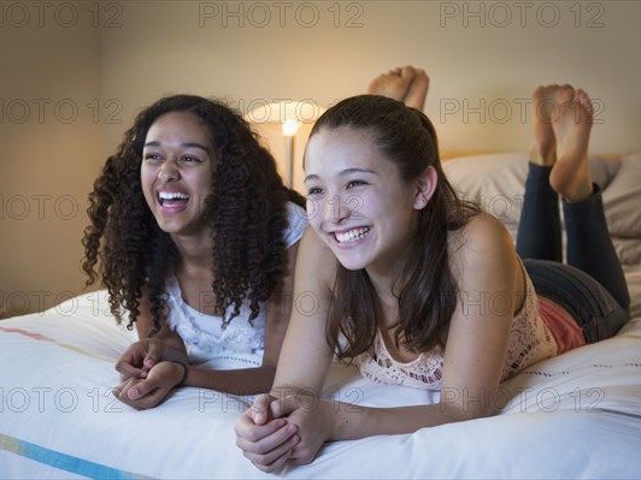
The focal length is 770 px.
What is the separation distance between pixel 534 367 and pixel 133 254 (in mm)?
778

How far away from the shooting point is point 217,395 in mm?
1196

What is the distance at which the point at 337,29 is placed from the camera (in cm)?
302

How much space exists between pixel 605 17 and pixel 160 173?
6.47 ft

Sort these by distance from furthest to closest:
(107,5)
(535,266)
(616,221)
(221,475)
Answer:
(107,5)
(616,221)
(535,266)
(221,475)

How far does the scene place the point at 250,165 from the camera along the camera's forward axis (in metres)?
1.44

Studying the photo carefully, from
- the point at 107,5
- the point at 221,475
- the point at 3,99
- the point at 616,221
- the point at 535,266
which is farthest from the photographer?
the point at 107,5

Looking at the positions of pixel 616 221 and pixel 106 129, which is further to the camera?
pixel 106 129

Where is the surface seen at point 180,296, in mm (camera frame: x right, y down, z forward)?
(-277, 112, 1510)

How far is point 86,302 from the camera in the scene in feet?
5.91

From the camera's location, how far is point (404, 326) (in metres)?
1.16

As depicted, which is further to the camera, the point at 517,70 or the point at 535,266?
the point at 517,70

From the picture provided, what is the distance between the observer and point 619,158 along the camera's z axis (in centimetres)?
267

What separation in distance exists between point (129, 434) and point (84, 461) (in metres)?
0.09

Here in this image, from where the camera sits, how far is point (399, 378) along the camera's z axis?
1.22 metres

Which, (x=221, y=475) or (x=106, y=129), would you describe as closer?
(x=221, y=475)

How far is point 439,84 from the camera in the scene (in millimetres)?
2912

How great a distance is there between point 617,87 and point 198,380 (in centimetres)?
208

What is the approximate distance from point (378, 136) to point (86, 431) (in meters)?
0.62

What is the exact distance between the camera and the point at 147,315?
5.00 feet

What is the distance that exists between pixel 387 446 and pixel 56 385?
60 centimetres

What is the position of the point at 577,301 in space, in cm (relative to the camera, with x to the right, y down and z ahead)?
(52, 12, 156)

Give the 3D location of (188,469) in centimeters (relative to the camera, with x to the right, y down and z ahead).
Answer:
(-18, 31, 104)
